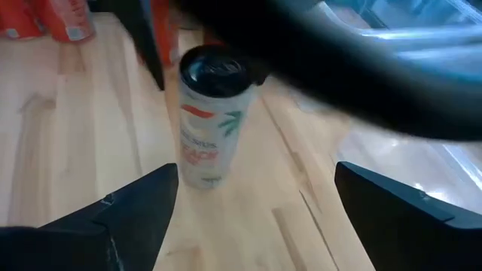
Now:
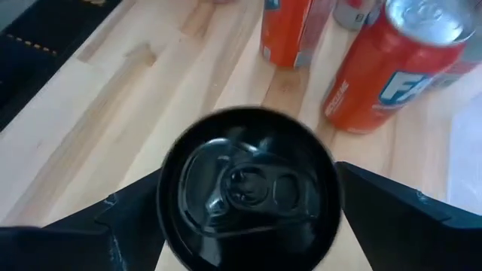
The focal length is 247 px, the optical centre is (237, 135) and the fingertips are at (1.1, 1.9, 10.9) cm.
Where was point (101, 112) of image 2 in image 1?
[33, 159]
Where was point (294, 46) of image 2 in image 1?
[168, 46]
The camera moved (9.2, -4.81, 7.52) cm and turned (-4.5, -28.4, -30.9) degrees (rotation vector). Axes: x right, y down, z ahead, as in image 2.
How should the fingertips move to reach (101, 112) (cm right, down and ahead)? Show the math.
Match in image 1: (33, 159)
Lens distortion: small
Without the rotation = (33, 159) rotated by (4.5, 28.4, 30.9) degrees = (200, 80)
Parallax in x = 200 - 101 = 99 px
Pixels from centre = 200 - 237 = -37 px
Depth = (focal length × move right - pixels from centre × move ahead) / parallax = (247 × 9.2 - (-37) × 7.52) / 99 = (2272.4 - (-278.24)) / 99 = 2550.64 / 99 = 25.8 cm
Right of the camera ≈ -14.4 cm
Down from the camera ≈ -2.4 cm
From the fingertips = (right, down, depth) - fingertips = (-14.4, -2.4, 25.8) - (1.1, 1.9, 10.9) = (-15.5, -4.3, 14.9) cm
Is that point where the fingertips would close? no
